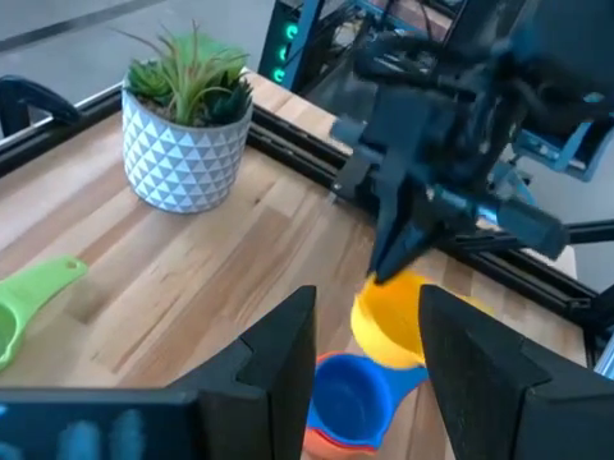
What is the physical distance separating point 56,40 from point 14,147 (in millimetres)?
2080

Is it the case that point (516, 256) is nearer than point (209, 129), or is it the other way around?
point (209, 129)

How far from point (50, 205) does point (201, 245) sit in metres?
0.161

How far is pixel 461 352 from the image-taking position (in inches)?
3.07

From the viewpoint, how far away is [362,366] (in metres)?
0.377

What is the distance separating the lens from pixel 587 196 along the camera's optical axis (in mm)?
2638

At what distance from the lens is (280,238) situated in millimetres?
523

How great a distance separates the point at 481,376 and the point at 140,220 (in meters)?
0.464

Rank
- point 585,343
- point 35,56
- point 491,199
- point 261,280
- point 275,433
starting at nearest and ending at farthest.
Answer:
point 275,433
point 491,199
point 261,280
point 585,343
point 35,56

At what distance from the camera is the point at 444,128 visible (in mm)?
223

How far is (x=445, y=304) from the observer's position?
90mm

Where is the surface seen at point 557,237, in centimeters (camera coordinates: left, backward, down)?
(-13.8, -21.9, 0.4)

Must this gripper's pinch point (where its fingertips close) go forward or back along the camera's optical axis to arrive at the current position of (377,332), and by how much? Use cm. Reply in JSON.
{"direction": "forward", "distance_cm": 17.0}

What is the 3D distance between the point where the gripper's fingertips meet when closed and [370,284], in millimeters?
197

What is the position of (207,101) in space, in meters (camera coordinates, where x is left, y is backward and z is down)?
(0.098, -0.421, -0.128)

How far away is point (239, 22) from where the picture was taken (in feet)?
9.423

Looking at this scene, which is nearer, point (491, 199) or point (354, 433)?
point (491, 199)

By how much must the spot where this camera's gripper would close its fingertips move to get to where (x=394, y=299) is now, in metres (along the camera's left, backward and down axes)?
(-0.047, -0.193, 0.031)

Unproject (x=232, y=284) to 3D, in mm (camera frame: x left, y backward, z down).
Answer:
(81, -459, 59)

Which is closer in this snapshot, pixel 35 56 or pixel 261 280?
pixel 261 280

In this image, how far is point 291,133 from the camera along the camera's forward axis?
25.23 inches

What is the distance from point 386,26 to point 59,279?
1386mm

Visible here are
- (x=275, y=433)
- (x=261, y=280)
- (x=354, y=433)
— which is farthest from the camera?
(x=261, y=280)

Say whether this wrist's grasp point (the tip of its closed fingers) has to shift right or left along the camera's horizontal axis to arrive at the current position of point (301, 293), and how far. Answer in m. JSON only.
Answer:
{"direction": "left", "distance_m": 0.019}

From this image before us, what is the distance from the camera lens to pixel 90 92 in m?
1.955

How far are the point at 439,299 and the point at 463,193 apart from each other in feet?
0.583

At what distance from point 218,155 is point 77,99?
179.3 centimetres
